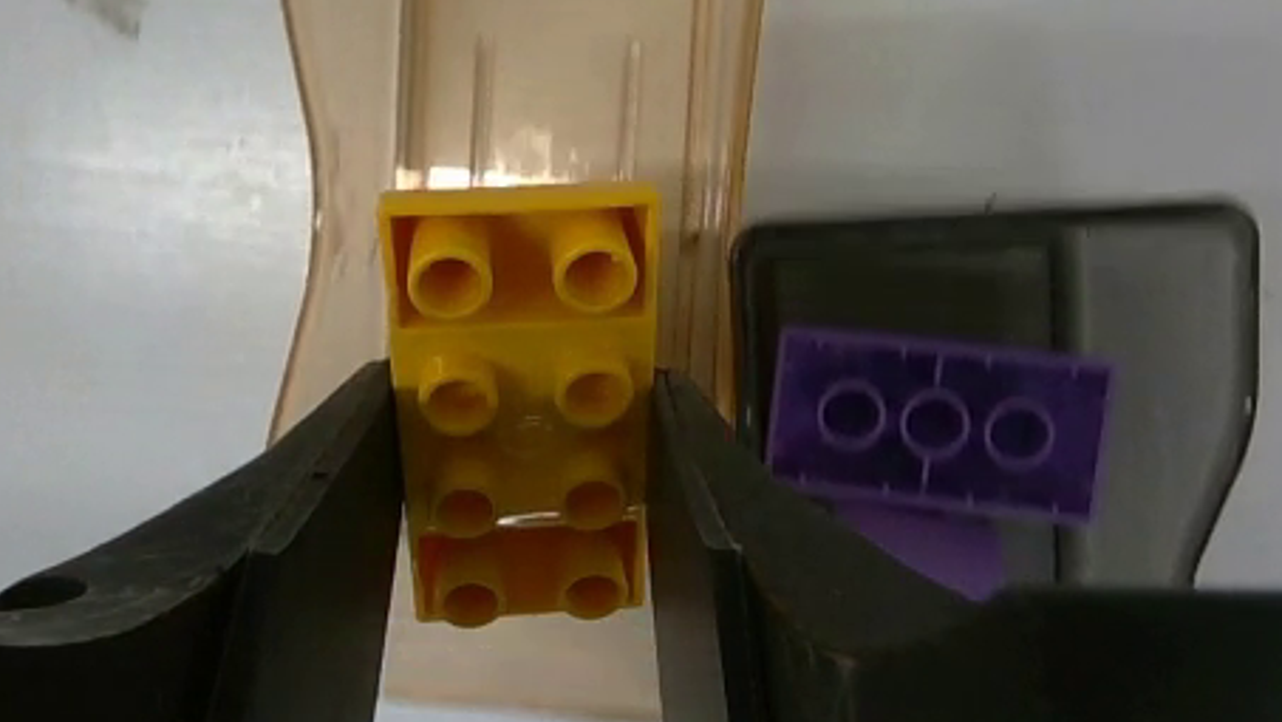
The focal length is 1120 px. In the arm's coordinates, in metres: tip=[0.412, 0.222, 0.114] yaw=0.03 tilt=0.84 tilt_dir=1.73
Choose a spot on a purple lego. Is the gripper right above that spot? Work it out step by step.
Purple lego: pixel (878, 417)
Spot straight below the gripper: (524, 395)
Gap right in the picture ~ 0.056 m
Gap up in the picture ~ -0.016 m
Picture right, in the arm's axes = (cos(yaw), sin(yaw)) = (cos(0.03), sin(0.03)) = (1.000, 0.030)
Picture up, in the arm's axes = (-sin(yaw), cos(yaw)) = (-0.030, 1.000)
Move = gap right * picture right + gap up * picture up = 0.056 * (1.000, 0.030) + (-0.016) * (-0.030, 1.000) = (0.056, -0.014) m
New position = tip + move = (0.412, 0.222) + (0.056, -0.014) = (0.468, 0.208) m
Length of the move = sqrt(0.056**2 + (-0.014)**2) = 0.058 m
Lined up (within 0.02 m)? 0.058 >= 0.02, so no
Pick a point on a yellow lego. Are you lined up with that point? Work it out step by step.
Yellow lego: pixel (522, 290)
Spot straight below the gripper: (524, 395)
Gap right in the picture ~ 0.003 m
Gap up in the picture ~ 0.016 m
Picture right, in the arm's axes = (cos(yaw), sin(yaw)) = (cos(0.03), sin(0.03)) = (1.000, 0.030)
Picture up, in the arm's axes = (-sin(yaw), cos(yaw)) = (-0.030, 1.000)
Move = gap right * picture right + gap up * picture up = 0.003 * (1.000, 0.030) + 0.016 * (-0.030, 1.000) = (0.003, 0.016) m
New position = tip + move = (0.412, 0.222) + (0.003, 0.016) = (0.415, 0.238) m
Length of the move = sqrt(0.003**2 + 0.016**2) = 0.016 m
Lined up (within 0.02 m)? 0.016 < 0.02, so yes
